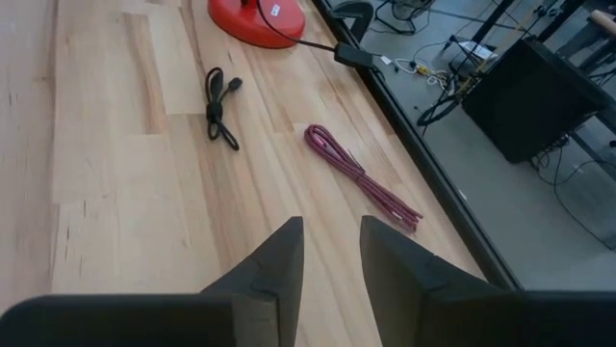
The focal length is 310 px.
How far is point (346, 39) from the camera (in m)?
0.520
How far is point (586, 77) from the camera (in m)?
1.855
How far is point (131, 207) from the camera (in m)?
0.256
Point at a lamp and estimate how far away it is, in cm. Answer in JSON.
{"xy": [234, 13], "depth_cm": 43.1}
